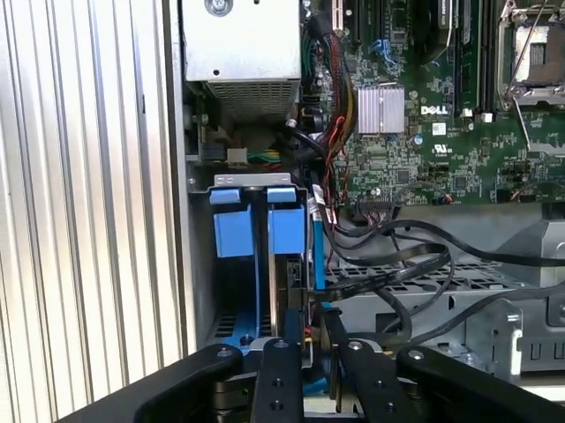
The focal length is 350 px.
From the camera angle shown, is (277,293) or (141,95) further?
(141,95)

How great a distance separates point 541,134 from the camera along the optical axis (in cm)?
34.5

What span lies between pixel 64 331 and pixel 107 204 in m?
0.141

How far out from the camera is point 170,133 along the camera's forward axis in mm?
186

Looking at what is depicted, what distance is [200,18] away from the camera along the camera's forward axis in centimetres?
18.3

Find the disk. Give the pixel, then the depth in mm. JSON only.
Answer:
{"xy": [273, 286], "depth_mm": 215}

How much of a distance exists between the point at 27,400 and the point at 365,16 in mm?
516

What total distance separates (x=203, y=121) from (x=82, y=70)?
0.685 feet

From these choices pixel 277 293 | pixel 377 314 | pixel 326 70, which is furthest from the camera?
pixel 326 70

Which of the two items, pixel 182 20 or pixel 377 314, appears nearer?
pixel 182 20

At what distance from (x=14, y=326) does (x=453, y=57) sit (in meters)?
0.516

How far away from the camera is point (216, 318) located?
0.277 meters

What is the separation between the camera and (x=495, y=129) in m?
0.342

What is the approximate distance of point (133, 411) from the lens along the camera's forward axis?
7.9 centimetres

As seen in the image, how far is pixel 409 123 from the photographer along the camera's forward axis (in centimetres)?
33.7

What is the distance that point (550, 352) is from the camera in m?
0.279

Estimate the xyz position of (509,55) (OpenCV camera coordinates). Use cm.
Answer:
(22.0, -15.6, 33.3)

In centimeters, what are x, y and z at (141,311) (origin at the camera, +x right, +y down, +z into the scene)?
(-14.5, 9.9, 36.1)
